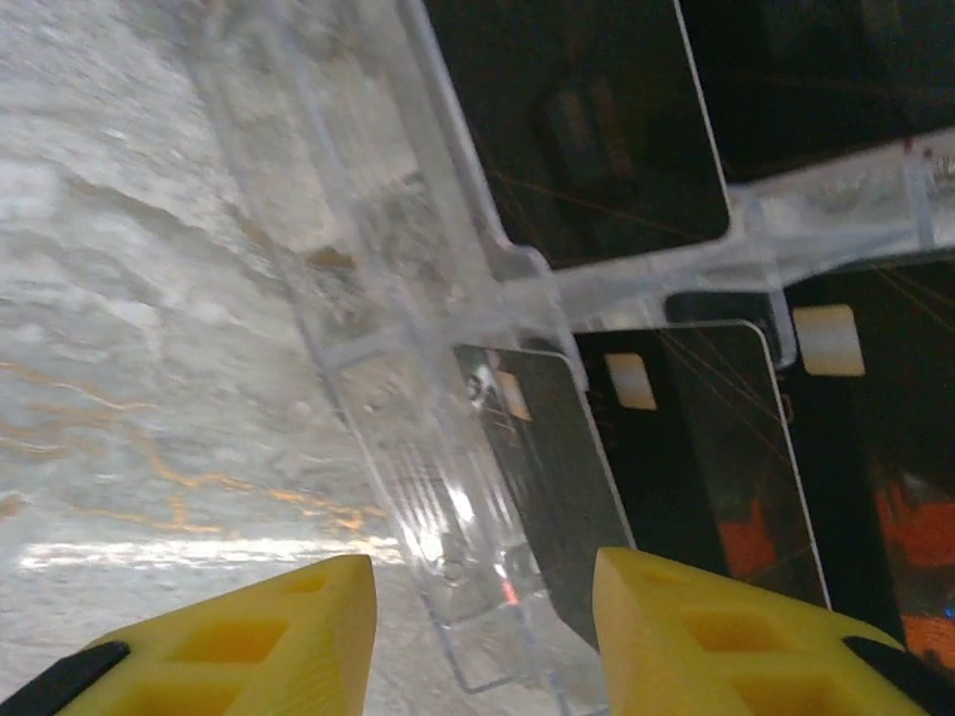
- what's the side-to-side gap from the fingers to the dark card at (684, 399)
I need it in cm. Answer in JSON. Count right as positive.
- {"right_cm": 3.4}
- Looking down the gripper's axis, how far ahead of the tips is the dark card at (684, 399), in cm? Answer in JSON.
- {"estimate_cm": 1.7}
